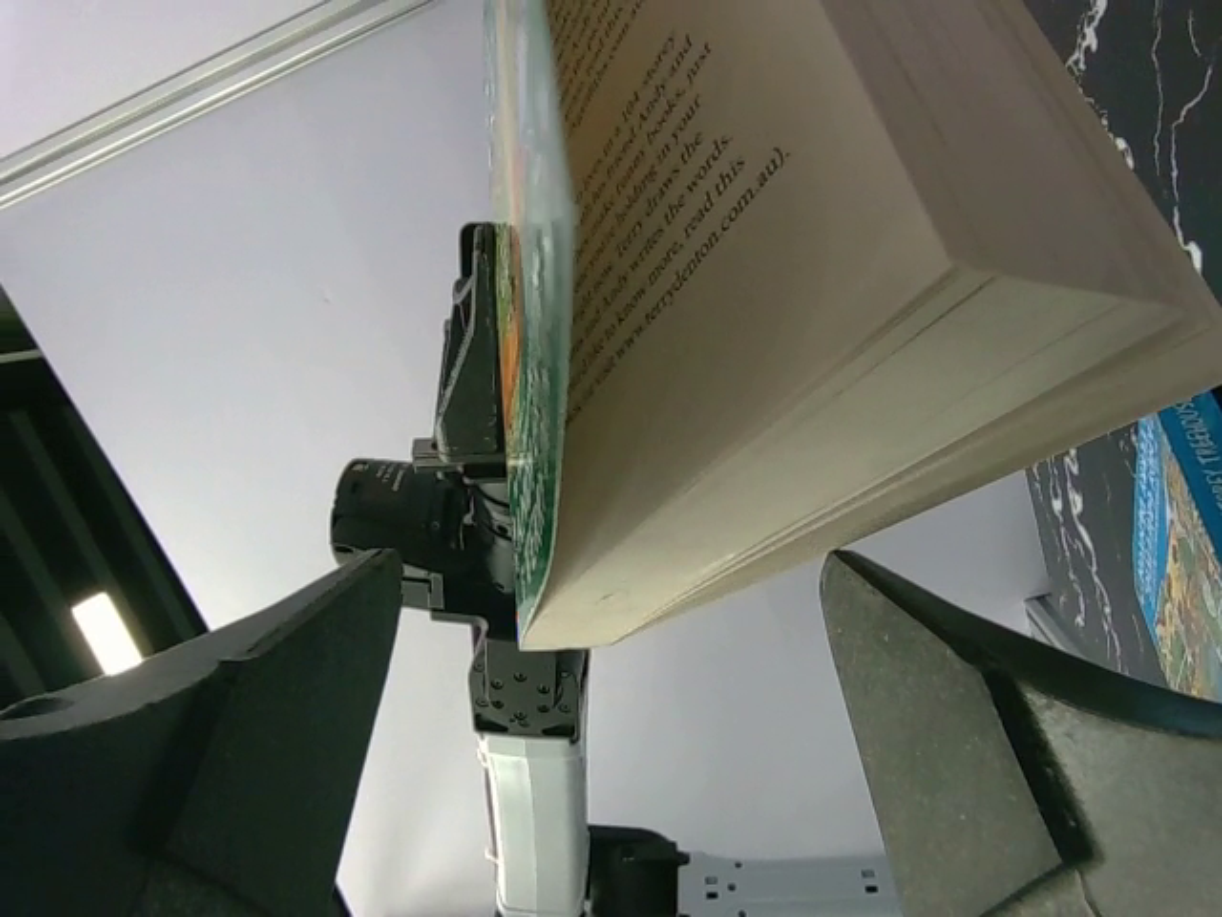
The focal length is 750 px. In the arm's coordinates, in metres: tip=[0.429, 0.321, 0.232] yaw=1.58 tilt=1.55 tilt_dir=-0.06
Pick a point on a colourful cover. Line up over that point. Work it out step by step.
Colourful cover: pixel (1177, 495)
Where the gripper would land: (609, 564)
Error right in the image ≈ 0.164 m
Error up in the image ≈ -0.105 m (measured parallel to the ground, though from here the point appears above the landing spot)
Image right, in the arm's axes = (cos(yaw), sin(yaw)) = (cos(1.58), sin(1.58)) = (-0.009, 1.000)
Image up, in the arm's axes = (-sin(yaw), cos(yaw)) = (-1.000, -0.009)
Move = error right * image right + error up * image up = 0.164 * (-0.009, 1.000) + (-0.105) * (-1.000, -0.009) = (0.104, 0.165) m
Target = tip + move = (0.429, 0.321) + (0.104, 0.165) = (0.533, 0.486) m
Length of the move = sqrt(0.104^2 + 0.165^2) = 0.195 m
Already lined up (within 0.02 m)? 0.195 >= 0.02, so no
